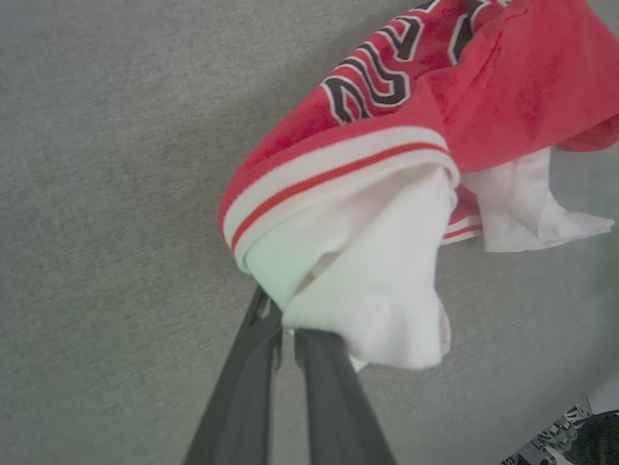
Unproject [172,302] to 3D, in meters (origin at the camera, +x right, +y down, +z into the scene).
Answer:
(-0.074, 0.038, 0.168)

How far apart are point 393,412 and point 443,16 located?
0.263 metres

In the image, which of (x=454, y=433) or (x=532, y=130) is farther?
(x=454, y=433)

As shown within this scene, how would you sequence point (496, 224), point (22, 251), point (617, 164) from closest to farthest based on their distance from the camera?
point (22, 251) < point (496, 224) < point (617, 164)

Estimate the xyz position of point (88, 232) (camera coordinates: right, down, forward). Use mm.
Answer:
(-114, 0, 156)

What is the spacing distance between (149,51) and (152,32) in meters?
0.012

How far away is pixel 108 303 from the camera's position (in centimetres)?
15.9

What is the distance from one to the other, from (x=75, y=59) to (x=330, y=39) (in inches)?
5.90

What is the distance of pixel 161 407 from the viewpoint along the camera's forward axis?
16.8cm

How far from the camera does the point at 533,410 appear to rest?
28.2 cm

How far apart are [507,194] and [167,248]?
201 millimetres

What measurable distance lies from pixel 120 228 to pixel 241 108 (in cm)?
9.4

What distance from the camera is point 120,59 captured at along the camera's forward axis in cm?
16.2

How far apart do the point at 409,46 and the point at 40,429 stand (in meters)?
0.291

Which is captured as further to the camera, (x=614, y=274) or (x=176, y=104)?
(x=614, y=274)

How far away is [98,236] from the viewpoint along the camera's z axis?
0.515 ft

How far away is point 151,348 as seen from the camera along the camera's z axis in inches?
6.51

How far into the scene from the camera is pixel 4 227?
144 mm

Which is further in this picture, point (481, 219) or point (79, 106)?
point (481, 219)

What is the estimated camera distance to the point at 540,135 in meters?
0.181

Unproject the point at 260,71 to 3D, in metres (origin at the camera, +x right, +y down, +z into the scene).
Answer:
(-0.029, -0.097, 0.186)

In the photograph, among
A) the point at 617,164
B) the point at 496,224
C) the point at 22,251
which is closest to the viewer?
the point at 22,251

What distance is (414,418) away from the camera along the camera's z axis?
0.758 ft
